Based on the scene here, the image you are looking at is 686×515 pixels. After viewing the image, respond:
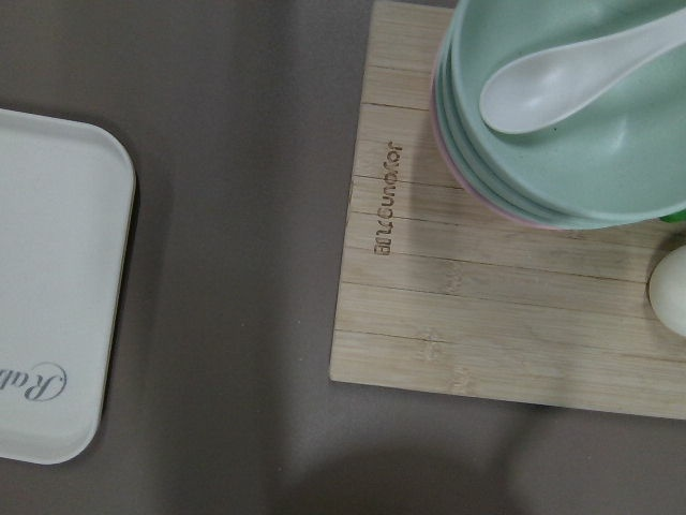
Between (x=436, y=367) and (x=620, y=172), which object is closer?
(x=620, y=172)

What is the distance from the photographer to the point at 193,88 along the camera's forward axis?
1.046 ft

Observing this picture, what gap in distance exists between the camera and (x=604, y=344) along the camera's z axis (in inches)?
12.43

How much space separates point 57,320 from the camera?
0.328 meters

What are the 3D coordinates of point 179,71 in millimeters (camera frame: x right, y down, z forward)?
(-106, -118, 318)

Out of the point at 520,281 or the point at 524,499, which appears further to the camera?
the point at 524,499

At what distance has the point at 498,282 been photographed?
31.2 cm

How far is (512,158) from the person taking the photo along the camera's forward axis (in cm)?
24.6

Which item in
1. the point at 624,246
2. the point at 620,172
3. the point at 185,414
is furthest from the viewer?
the point at 185,414

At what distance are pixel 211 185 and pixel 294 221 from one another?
5.9 centimetres

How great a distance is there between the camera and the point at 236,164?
32.2 centimetres

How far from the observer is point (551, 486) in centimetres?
33.5

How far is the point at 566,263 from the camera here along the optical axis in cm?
31.2

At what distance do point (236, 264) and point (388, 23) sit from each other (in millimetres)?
179

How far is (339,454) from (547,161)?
0.226 metres

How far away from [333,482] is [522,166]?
237 mm

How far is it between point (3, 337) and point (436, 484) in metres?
0.307

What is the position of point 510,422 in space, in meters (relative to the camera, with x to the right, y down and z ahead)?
(0.112, 0.111, 0.332)

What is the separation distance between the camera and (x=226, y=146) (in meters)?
0.321

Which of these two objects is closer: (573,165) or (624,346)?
(573,165)

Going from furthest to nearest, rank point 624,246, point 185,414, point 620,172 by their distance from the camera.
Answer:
point 185,414 > point 624,246 > point 620,172

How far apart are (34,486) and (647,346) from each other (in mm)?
419

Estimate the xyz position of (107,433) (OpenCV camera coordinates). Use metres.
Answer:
(-0.160, 0.120, 0.335)
